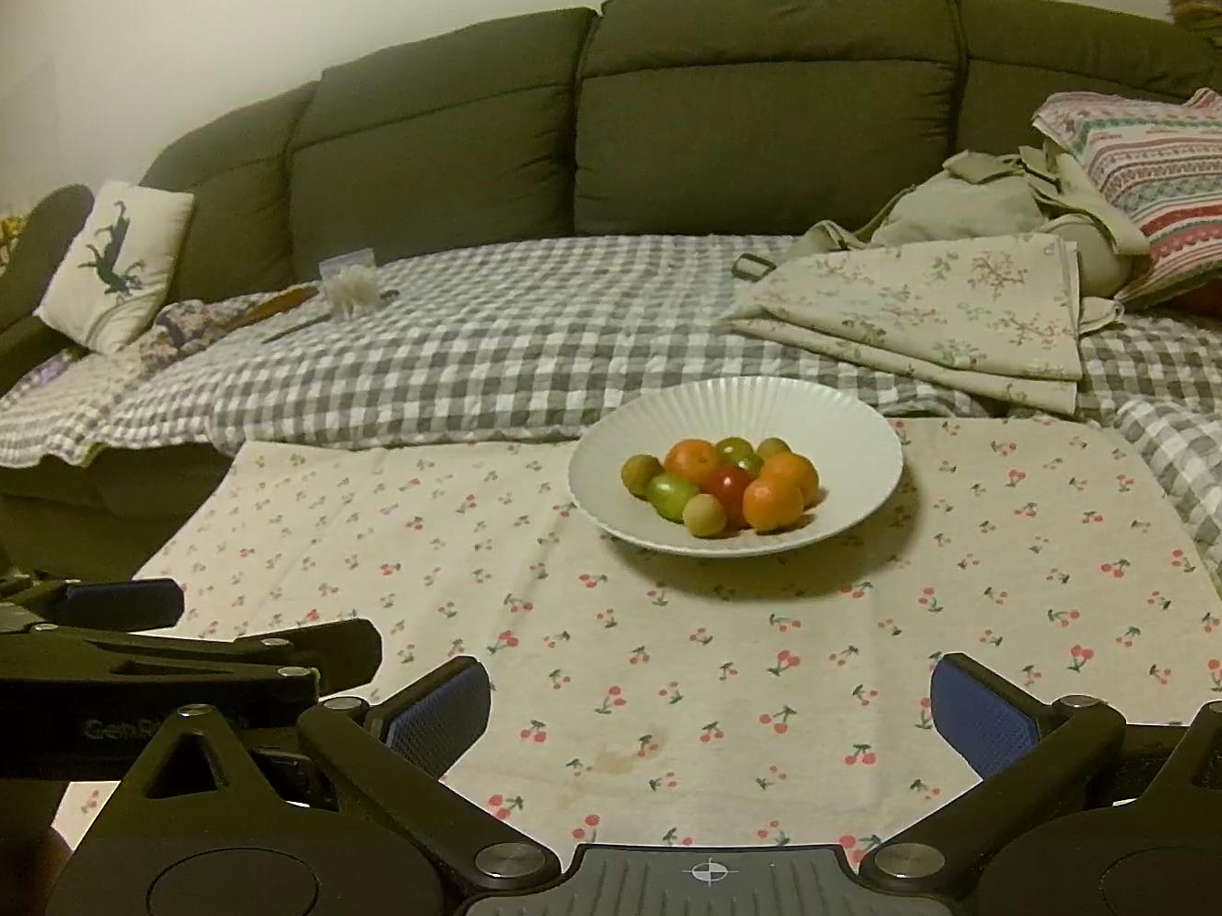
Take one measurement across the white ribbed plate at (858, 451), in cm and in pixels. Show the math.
Physical size: about 21.1 cm
Opposite edges: (568, 480), (903, 455)
Size in the image = sqrt((903 - 568)^2 + (480 - 455)^2) = 336 px
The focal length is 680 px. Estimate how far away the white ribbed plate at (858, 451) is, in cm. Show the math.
Distance from the camera = focal length * physical size / size in the image = 680 * 21.1 / 336 = 42.7 cm
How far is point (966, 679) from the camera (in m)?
0.114
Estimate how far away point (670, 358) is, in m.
0.546
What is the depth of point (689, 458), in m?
0.429
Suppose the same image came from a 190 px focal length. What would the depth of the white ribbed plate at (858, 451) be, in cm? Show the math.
Distance from the camera = focal length * physical size / size in the image = 190 * 21.1 / 336 = 11.9 cm
